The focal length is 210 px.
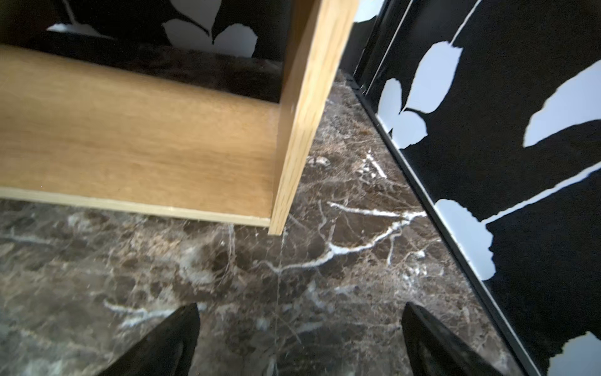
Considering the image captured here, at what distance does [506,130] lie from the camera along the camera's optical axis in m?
0.234

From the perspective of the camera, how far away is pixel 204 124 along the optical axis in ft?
0.702

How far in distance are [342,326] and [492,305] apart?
0.716 ft

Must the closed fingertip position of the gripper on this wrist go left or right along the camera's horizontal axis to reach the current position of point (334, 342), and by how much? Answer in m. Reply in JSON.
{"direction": "right", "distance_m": 0.025}

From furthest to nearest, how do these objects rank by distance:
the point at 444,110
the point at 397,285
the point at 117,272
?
the point at 444,110
the point at 397,285
the point at 117,272

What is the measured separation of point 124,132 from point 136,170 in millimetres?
45

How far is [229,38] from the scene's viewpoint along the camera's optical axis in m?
0.337

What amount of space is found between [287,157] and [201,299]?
110 mm

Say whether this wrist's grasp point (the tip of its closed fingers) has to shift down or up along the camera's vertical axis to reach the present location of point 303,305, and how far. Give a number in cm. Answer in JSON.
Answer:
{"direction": "down", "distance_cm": 2.8}

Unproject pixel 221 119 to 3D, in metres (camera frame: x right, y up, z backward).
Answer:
(-0.081, 0.073, -0.223)

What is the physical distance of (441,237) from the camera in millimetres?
224

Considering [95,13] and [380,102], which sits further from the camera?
[380,102]

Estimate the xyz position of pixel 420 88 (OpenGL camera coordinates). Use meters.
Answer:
(0.194, 0.155, -0.332)

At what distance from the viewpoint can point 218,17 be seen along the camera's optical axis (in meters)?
0.317

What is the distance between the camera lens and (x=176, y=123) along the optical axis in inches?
8.13

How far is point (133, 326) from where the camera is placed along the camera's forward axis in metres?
0.129

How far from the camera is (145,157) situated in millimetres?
176

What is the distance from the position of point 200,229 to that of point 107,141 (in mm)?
106

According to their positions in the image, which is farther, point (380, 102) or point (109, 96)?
point (380, 102)

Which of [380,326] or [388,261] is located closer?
[380,326]

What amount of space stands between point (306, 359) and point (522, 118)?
0.987ft

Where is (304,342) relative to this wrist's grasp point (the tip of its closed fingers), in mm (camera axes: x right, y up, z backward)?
(4, -45, -50)

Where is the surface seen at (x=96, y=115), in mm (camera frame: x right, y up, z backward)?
(-181, 66, -189)

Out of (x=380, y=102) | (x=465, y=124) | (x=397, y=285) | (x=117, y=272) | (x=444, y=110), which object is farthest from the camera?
(x=380, y=102)

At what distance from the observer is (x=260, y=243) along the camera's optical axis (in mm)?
176

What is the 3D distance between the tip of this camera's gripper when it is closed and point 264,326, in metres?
0.065

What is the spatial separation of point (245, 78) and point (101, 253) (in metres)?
0.262
